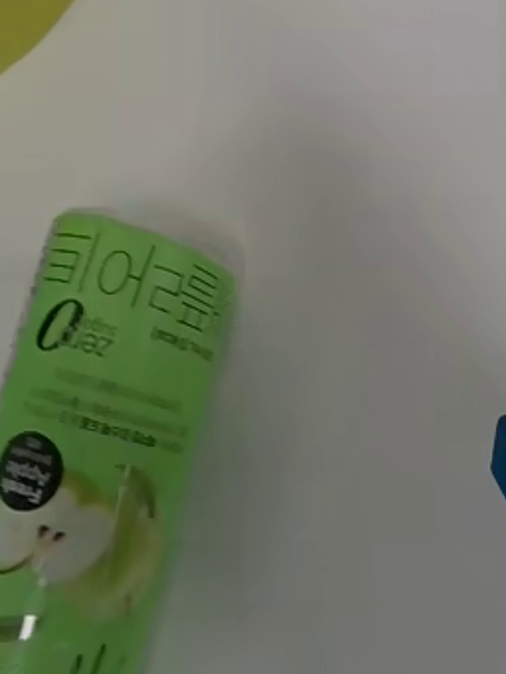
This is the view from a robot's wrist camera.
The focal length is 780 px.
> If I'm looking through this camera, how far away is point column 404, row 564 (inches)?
9.9 in
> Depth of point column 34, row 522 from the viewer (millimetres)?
218 mm
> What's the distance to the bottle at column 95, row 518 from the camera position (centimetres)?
22.1 cm
